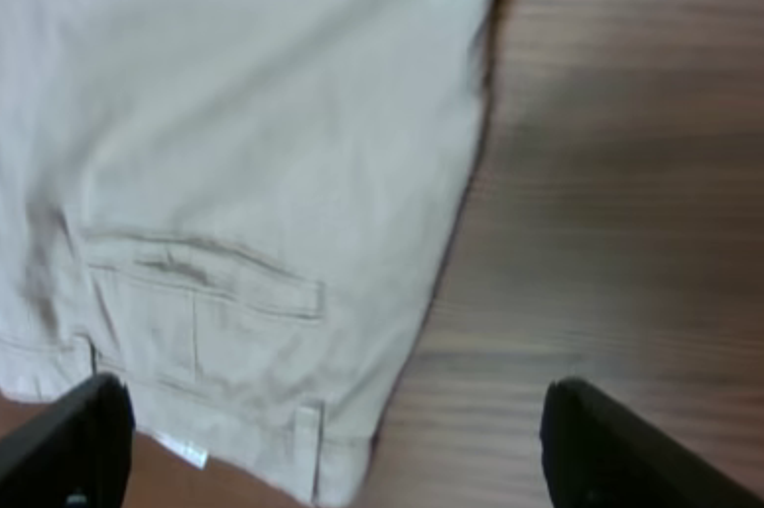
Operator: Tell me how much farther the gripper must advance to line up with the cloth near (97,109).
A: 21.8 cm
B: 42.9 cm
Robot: A
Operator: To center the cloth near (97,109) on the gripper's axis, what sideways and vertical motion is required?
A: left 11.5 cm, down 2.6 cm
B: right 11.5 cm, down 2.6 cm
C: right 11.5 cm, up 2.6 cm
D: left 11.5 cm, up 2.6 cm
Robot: A
